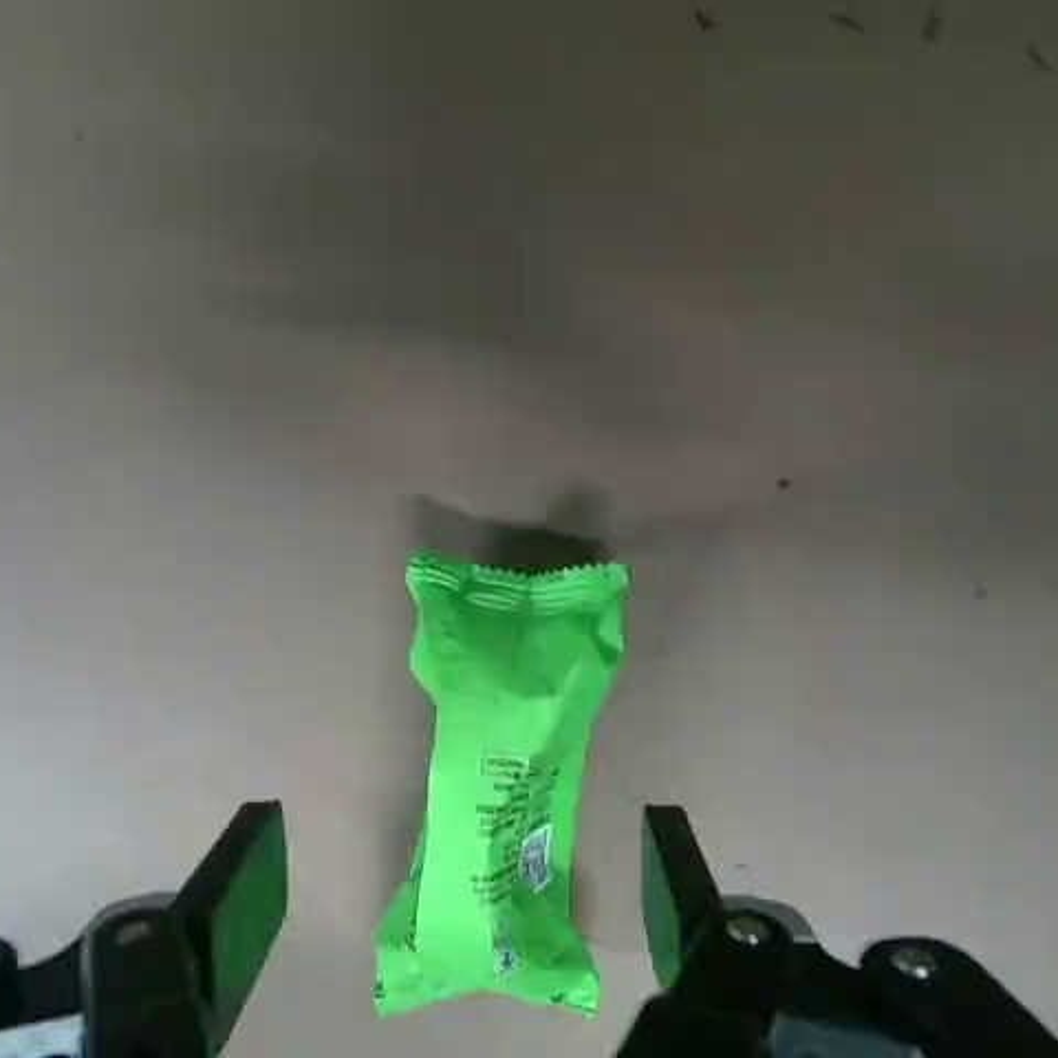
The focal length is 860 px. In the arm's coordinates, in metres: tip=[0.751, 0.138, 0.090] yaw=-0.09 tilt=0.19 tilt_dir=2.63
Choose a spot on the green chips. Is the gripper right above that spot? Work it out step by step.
Green chips: at (501, 783)
Spot straight below the gripper: (499, 778)
Offset right in the image ≈ 0.000 m
Offset up in the image ≈ -0.002 m
Image right, in the arm's axes = (cos(yaw), sin(yaw)) = (cos(-0.09), sin(-0.09)) = (0.996, -0.090)
Image up, in the arm's axes = (-sin(yaw), cos(yaw)) = (0.090, 0.996)
Move = offset right · image right + offset up · image up = 0.000 · (0.996, -0.090) + (-0.002) · (0.090, 0.996) = (0.000, -0.002) m
New position = tip + move = (0.751, 0.138) + (0.000, -0.002) = (0.751, 0.136) m
Distance to move = √(0.000² + (-0.002)²) = 0.002 m
Lined up (within 0.02 m)? 0.002 < 0.02, so yes
